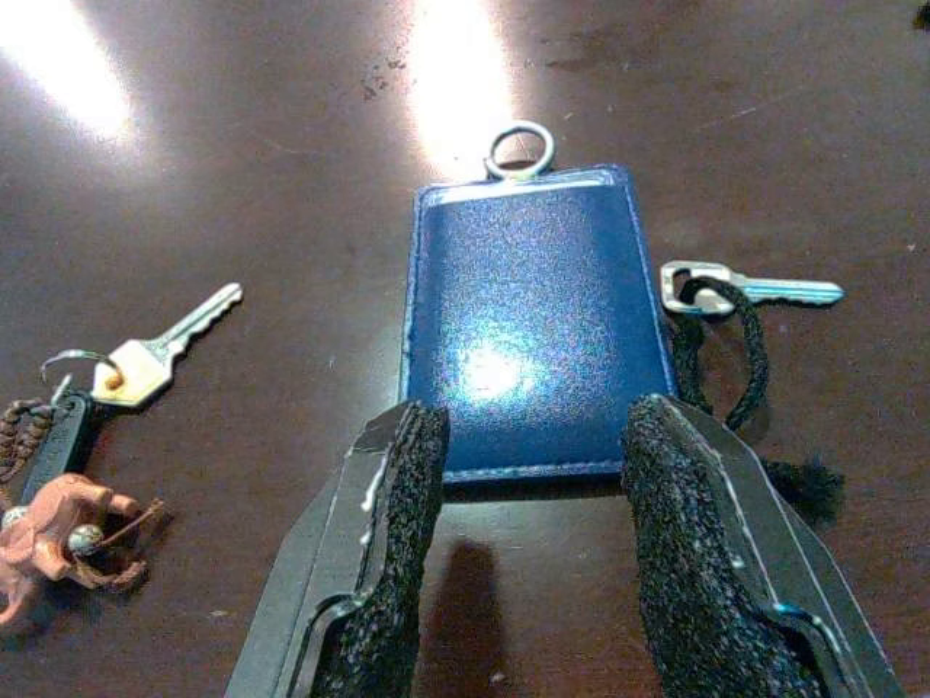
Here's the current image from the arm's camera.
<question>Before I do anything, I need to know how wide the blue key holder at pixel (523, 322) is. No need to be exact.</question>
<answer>3 in.</answer>
